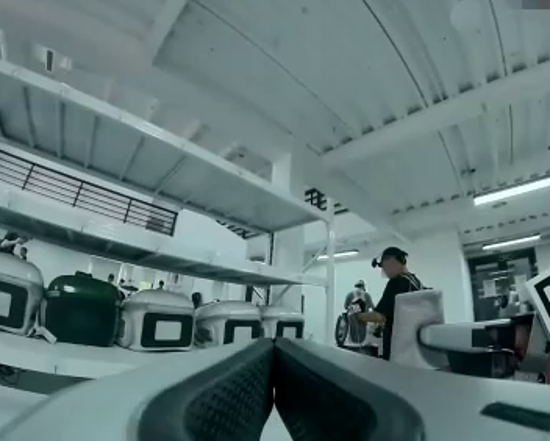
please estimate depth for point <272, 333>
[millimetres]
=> 1201 mm
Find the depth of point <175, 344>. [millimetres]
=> 893 mm
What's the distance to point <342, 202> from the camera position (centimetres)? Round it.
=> 320 cm
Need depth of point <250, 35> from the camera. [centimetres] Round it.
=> 140 cm
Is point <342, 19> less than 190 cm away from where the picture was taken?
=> yes
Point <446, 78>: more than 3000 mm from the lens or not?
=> no
